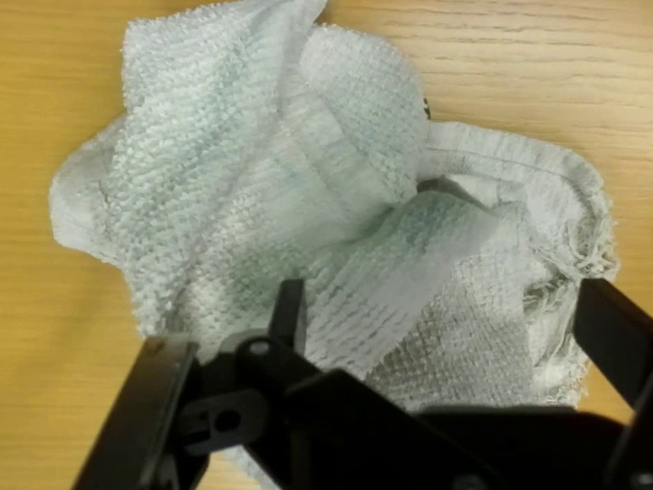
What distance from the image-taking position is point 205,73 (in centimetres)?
18.8

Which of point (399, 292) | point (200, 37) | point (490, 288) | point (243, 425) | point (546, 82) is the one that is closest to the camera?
point (243, 425)

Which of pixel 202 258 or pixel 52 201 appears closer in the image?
pixel 202 258

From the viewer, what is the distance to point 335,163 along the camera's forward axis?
0.196m

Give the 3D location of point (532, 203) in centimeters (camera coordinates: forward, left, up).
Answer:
(24.9, -10.5, 2.1)

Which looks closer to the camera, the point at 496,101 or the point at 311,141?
the point at 311,141

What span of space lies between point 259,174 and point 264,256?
32 mm

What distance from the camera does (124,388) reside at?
0.333ft

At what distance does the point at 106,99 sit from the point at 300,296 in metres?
0.169

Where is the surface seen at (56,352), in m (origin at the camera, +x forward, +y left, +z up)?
(0.270, 0.140, -0.056)

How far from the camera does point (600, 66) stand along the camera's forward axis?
0.250 meters

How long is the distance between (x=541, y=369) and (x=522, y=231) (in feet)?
0.263

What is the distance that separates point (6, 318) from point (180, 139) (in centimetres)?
15.8

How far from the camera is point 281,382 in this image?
10.1 cm

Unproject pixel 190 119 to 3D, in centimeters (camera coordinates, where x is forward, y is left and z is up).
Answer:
(18.5, 4.9, 4.6)

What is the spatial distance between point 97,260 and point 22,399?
3.40 inches

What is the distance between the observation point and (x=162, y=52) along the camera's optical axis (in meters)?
0.189

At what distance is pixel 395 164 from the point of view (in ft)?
0.654

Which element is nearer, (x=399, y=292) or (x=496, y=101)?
(x=399, y=292)

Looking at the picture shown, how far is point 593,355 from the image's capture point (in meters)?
0.145

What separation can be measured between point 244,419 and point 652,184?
252mm

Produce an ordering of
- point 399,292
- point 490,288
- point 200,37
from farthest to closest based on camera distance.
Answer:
point 490,288
point 200,37
point 399,292

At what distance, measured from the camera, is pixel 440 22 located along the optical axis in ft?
0.806
